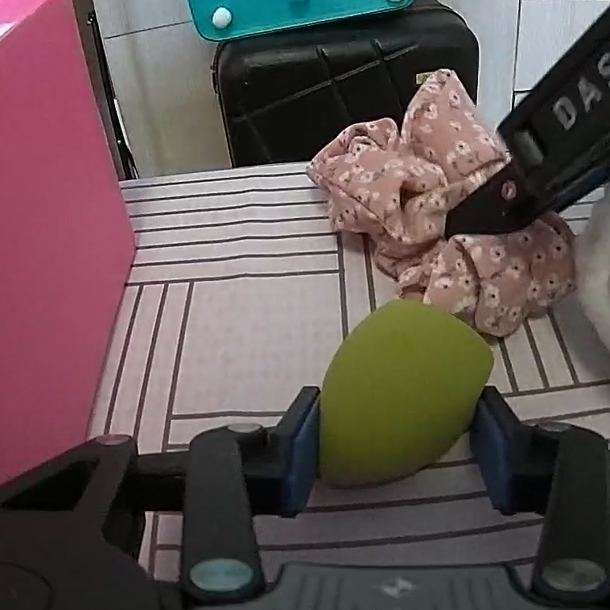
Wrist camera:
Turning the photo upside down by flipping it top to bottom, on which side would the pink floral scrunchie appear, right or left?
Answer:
Right.
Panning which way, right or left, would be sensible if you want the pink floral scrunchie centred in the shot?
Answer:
Right.
